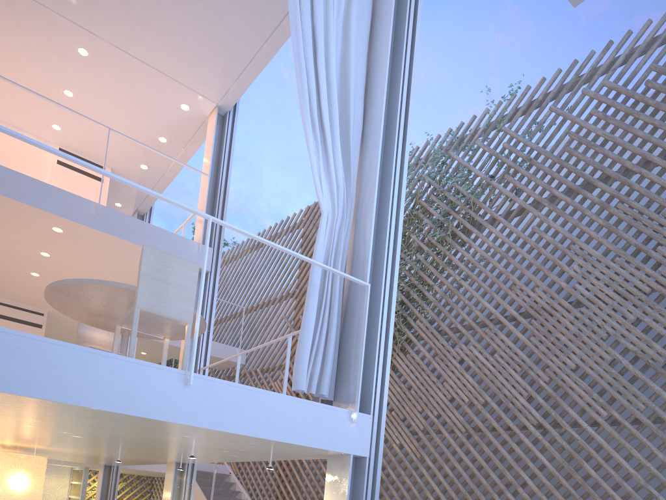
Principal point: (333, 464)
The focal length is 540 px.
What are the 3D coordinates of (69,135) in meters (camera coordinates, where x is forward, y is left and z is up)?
(4.20, 2.07, 2.59)

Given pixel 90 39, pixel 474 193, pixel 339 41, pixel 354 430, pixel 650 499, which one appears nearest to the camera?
pixel 354 430

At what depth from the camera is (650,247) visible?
13.8 ft

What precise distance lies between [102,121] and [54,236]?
1291 millimetres

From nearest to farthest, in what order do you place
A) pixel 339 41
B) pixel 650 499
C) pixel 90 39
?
pixel 339 41 → pixel 650 499 → pixel 90 39

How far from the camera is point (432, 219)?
4394 mm

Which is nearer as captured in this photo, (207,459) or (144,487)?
(207,459)

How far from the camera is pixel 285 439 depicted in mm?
1853

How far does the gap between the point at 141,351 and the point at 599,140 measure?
490 centimetres

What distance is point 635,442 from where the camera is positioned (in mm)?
4100

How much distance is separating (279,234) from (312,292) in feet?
14.4

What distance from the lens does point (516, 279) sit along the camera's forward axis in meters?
3.64

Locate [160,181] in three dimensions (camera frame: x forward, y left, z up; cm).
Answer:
(470, 152, 249)

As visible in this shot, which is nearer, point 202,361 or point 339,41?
point 339,41

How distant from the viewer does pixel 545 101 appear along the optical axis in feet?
12.2

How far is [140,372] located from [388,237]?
1189 mm

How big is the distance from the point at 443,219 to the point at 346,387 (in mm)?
2676

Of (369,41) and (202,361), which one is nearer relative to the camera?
(369,41)

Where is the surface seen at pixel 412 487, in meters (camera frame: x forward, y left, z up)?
(4.07, -0.60, -0.17)

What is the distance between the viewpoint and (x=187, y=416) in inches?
64.8

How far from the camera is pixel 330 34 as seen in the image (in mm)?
2109

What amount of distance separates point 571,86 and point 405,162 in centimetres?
232

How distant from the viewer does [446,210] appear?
13.7 feet
